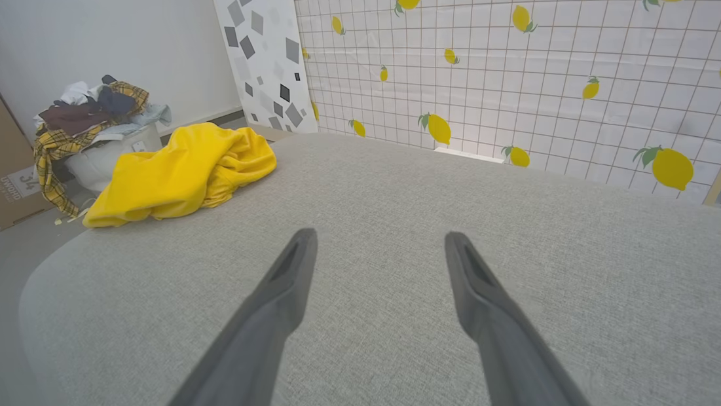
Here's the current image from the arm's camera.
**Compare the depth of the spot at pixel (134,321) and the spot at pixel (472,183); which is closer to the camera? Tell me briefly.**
The spot at pixel (134,321) is closer.

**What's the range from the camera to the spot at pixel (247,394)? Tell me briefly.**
Somewhere near 6.1 centimetres.

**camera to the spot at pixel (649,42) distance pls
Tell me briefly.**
I'd say 60.7 centimetres.

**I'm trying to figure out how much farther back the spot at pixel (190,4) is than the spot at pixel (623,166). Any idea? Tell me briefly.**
Around 93.3 centimetres, I think.

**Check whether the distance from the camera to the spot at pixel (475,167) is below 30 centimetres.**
Nope

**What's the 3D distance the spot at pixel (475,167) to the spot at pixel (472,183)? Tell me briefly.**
Around 5.4 centimetres, point to point.

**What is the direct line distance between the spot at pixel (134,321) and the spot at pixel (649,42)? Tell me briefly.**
approx 93.1 centimetres

